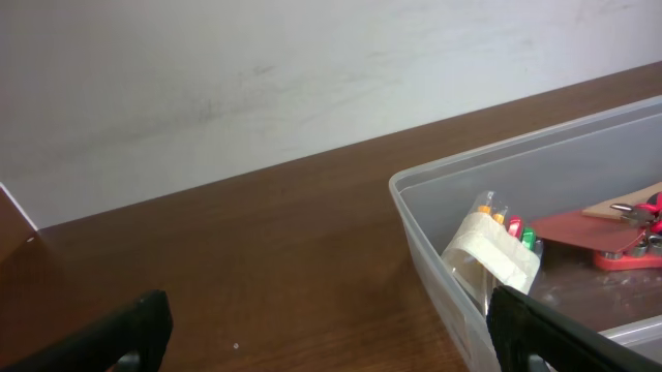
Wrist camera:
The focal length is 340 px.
In the gripper's forward direction, the gap from the tips to the container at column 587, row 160 measures 225 mm.
Horizontally, the container is offset from the gripper to the right.
